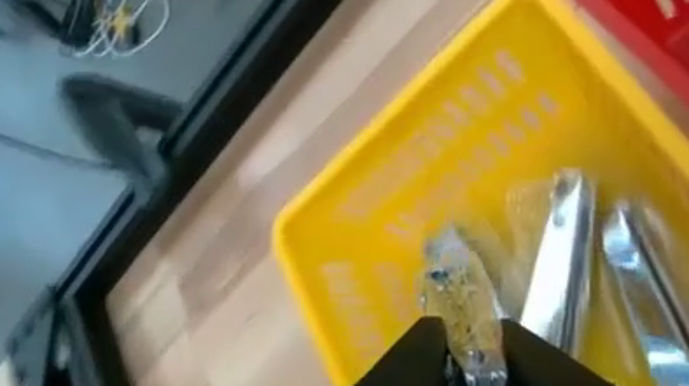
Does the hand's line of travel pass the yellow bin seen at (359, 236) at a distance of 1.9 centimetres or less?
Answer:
no
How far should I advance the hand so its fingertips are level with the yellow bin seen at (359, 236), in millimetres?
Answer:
97 millimetres
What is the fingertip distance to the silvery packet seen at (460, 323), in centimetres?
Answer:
1.1 centimetres
